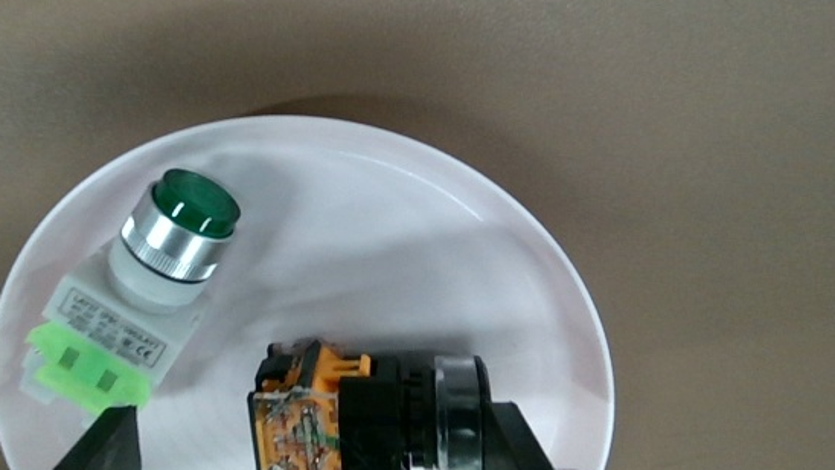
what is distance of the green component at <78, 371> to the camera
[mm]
160

